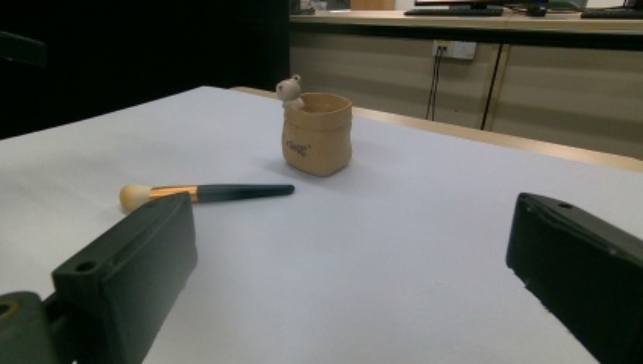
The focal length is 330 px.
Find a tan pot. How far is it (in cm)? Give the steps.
Position in the image: (316, 135)
Endpoints: (282, 134), (349, 134)
Size in the image = 349 - 282 = 67 px
Actual size ~ 7.6 cm
Distance = focal length * actual size / size in the image = 330 * 7.6 / 67 = 37.4 cm
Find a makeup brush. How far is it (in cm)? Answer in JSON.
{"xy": [137, 193], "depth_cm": 31.9}
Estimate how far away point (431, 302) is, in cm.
22.3
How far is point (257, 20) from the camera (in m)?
1.303
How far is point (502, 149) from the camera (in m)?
0.426
